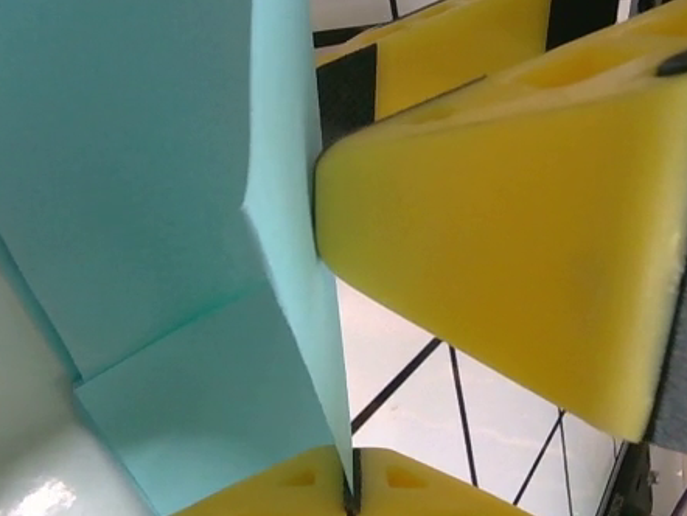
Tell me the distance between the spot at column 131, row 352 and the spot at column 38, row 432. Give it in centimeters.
They're about 1.9 centimeters apart.
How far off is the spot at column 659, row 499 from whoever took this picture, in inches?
Roughly 20.0 inches from the viewpoint.
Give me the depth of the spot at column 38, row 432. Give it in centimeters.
It's 9.8 centimeters away.
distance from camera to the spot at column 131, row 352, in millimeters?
I'd estimate 109 millimeters.
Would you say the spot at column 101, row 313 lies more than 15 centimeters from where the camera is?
No
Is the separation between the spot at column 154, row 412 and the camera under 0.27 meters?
Yes
